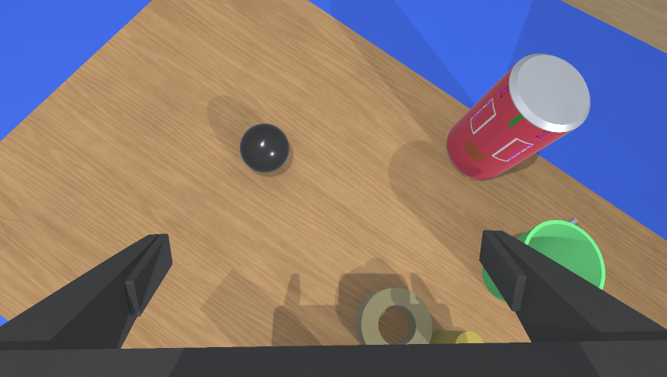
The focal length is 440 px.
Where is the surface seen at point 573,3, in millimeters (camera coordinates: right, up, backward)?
(332, 257, -609)

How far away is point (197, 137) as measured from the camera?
397 millimetres

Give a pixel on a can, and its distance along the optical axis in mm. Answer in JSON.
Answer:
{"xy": [519, 116], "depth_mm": 322}

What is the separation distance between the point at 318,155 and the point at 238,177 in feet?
0.251

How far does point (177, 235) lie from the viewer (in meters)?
0.369

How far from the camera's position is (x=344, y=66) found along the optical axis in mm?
444

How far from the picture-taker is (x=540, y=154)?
0.452m

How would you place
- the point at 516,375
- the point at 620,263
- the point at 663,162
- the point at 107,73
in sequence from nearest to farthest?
the point at 516,375 < the point at 107,73 < the point at 620,263 < the point at 663,162

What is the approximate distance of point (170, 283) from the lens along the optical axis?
357 millimetres

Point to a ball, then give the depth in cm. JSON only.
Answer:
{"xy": [264, 148], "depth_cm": 36.0}

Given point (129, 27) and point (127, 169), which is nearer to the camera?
point (127, 169)

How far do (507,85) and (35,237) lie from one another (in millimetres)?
386

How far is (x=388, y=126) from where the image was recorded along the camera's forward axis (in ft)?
1.417

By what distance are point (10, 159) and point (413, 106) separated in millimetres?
362

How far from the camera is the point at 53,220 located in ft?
1.170

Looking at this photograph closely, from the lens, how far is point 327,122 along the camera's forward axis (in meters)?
0.422

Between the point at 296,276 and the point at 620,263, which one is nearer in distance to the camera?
the point at 296,276

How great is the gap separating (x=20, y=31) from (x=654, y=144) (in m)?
0.646

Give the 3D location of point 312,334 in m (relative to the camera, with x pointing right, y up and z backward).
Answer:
(-0.017, -0.121, -0.364)
